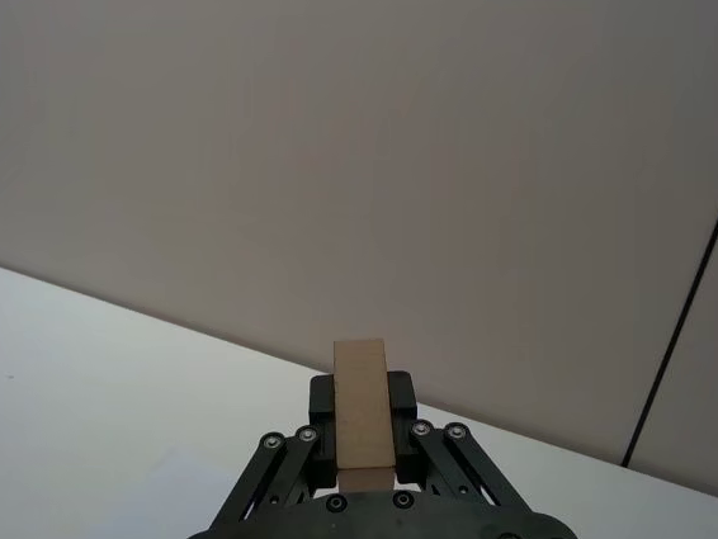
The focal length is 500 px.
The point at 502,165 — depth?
approx. 36.5 cm
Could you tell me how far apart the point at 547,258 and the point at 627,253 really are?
approx. 5.3 cm
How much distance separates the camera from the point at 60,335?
approx. 48.6 cm
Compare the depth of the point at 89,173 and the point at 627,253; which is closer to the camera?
the point at 627,253
